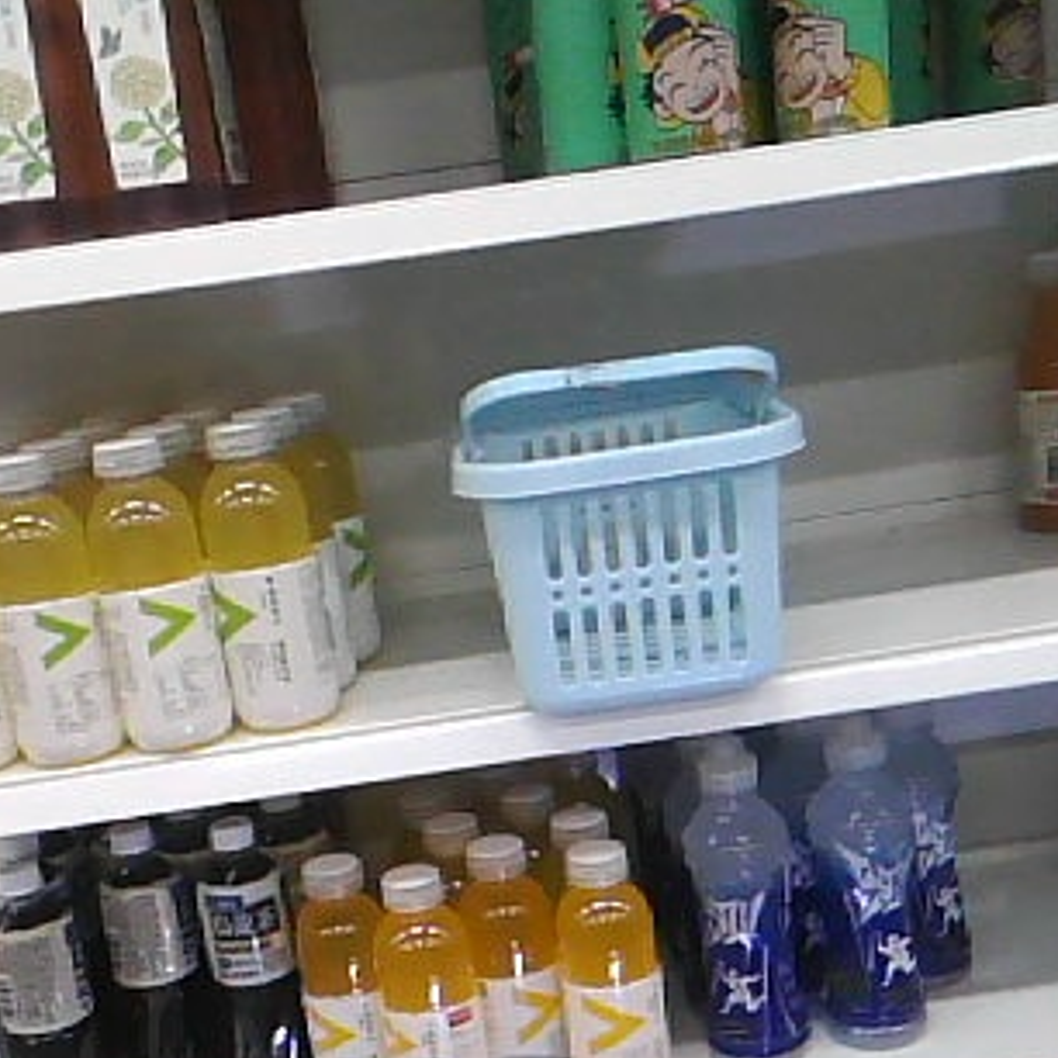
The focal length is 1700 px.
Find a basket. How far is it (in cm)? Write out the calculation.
Position in the image: (620, 478)
Edge pixels: (494, 550), (775, 514)
Apparent size = sqrt((775 - 494)**2 + (550 - 514)**2) = 283 px
True size ~ 15.8 cm
Depth = focal length * true size / apparent size = 1700 * 15.8 / 283 = 94.9 cm
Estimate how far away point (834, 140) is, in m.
0.921
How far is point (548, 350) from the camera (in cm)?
129.9
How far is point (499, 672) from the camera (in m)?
1.101
